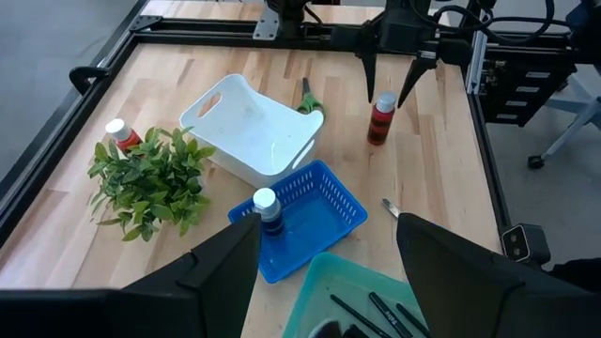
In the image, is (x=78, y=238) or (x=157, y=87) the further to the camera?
(x=157, y=87)

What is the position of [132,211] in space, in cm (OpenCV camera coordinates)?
(-21.0, 4.9, 37.3)

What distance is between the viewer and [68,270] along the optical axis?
1.400ft

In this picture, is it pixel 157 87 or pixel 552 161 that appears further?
pixel 552 161

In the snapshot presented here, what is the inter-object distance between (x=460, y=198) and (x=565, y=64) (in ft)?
1.390

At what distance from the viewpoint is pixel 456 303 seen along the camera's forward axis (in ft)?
0.238

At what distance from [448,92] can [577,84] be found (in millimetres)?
1440

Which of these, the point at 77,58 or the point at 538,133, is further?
the point at 77,58

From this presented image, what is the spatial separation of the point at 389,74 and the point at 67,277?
647mm

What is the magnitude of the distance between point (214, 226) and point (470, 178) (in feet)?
1.339

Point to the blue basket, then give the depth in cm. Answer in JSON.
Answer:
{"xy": [328, 203], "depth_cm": 46.6}

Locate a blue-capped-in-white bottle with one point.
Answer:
[266, 211]

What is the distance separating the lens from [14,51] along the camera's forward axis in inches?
85.94

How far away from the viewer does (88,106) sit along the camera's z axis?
0.588m

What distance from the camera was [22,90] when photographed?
77.59 inches

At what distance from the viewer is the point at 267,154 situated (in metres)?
0.514

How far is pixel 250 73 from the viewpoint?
636 millimetres

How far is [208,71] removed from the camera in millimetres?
643

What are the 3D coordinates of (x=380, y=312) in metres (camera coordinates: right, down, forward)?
(0.098, 0.177, 0.383)
